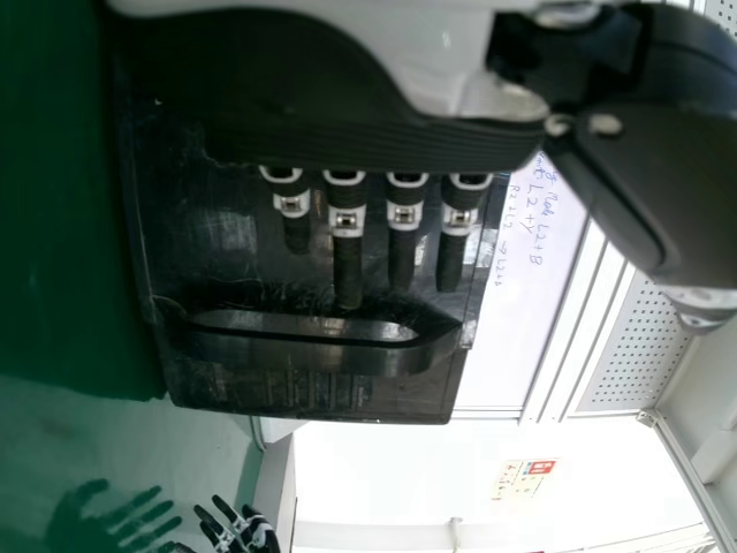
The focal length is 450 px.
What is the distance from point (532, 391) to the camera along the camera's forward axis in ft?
2.819

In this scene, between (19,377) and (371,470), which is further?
(371,470)

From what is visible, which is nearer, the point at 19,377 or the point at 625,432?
the point at 19,377

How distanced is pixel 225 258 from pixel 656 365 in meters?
0.957

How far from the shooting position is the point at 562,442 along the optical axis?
3.404 ft

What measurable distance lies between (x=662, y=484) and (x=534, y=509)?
44.9 cm

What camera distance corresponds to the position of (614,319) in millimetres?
790

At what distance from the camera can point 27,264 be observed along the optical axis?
18.7 cm

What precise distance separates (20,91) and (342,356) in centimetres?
23.8

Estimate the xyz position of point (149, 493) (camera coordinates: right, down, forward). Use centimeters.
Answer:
(-19.9, 19.9, 32.8)

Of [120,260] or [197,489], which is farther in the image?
[197,489]

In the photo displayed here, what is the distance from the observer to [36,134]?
0.605ft

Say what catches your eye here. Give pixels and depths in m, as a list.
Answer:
- handle (311,346): 0.281 m

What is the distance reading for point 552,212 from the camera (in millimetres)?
702

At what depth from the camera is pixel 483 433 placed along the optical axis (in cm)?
100.8

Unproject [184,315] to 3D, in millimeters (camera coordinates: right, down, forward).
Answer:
(-138, 37, 300)

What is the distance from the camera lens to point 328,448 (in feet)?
3.371

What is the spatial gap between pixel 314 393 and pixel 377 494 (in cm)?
92.5
